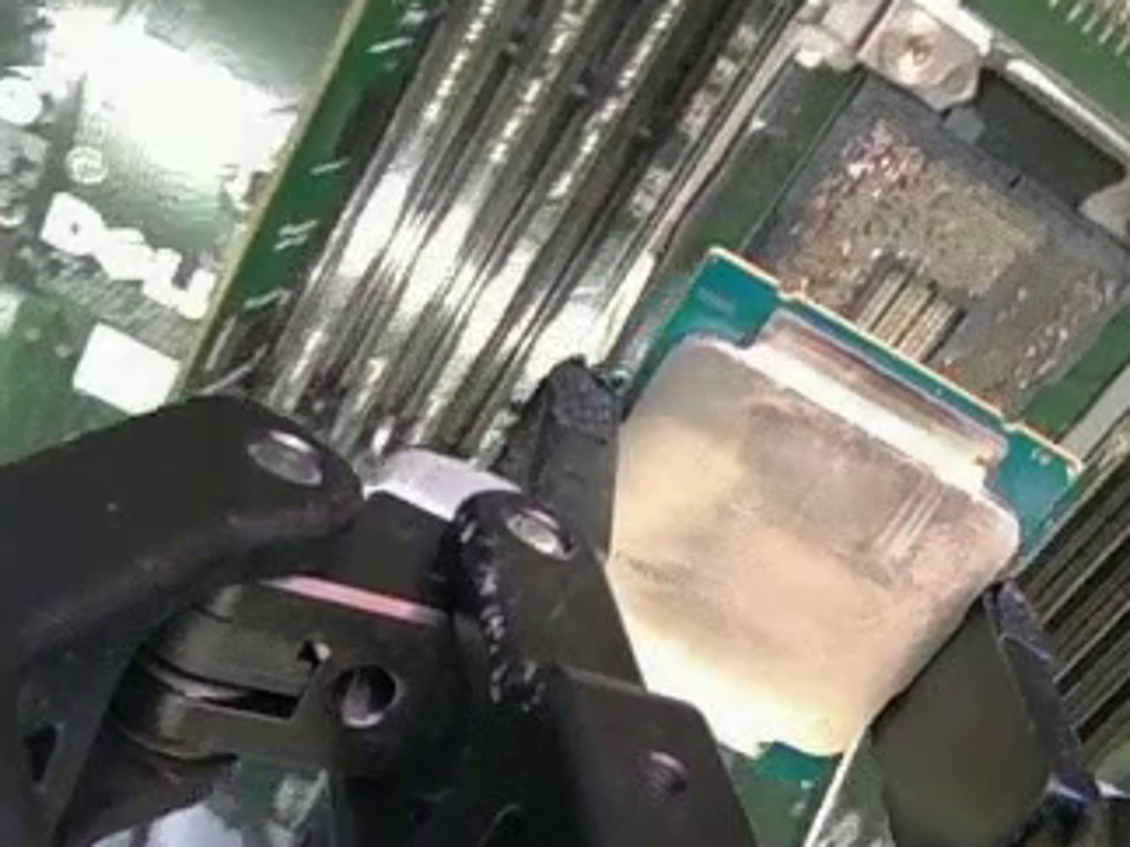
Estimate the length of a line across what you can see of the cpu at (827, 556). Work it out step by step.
Physical size ≈ 4.2 cm
Edge pixels: (615, 431), (949, 629)
Size in the image = √((949 - 615)² + (629 - 431)²) = 388 px
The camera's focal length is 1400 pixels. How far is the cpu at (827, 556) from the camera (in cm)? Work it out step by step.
Distance from the camera = focal length × physical size / size in the image = 1400 × 4.2 / 388 = 15.2 cm
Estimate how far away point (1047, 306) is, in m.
0.202
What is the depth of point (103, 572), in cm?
8.5
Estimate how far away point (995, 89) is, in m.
0.186
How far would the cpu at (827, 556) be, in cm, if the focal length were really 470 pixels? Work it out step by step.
Distance from the camera = focal length × physical size / size in the image = 470 × 4.2 / 388 = 5.1 cm
